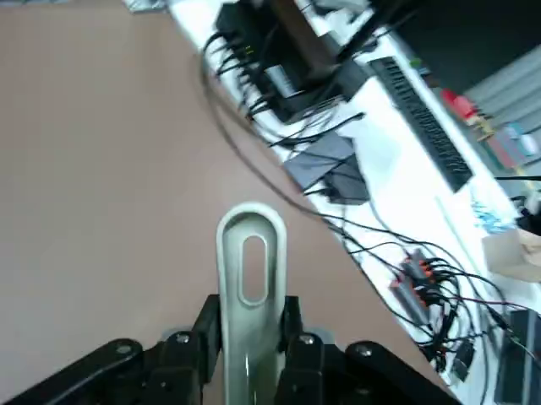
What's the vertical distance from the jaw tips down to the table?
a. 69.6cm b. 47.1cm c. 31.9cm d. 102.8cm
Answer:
c
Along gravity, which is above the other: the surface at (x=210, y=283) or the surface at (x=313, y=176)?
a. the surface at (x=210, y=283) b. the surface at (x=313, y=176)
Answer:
b
